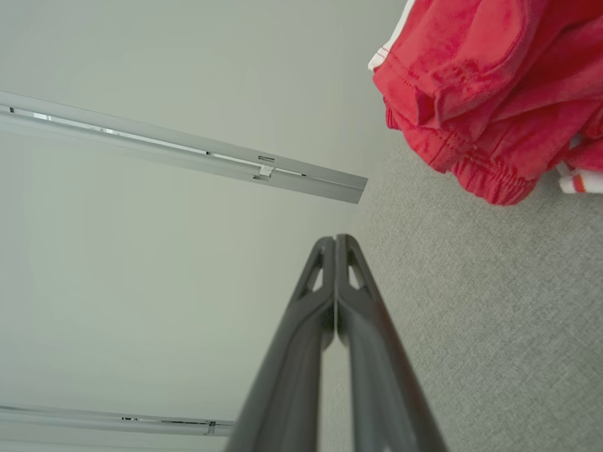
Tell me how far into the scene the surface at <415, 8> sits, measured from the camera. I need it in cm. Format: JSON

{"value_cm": 19.9}

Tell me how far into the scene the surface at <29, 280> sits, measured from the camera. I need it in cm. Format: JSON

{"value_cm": 95.3}

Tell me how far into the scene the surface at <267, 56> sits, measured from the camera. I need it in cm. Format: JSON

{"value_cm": 66.2}

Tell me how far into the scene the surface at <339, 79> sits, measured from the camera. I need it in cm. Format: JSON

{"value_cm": 68.4}

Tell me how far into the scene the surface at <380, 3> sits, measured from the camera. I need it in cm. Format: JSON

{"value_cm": 61.0}

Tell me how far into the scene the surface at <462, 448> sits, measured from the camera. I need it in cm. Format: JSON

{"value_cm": 18.9}

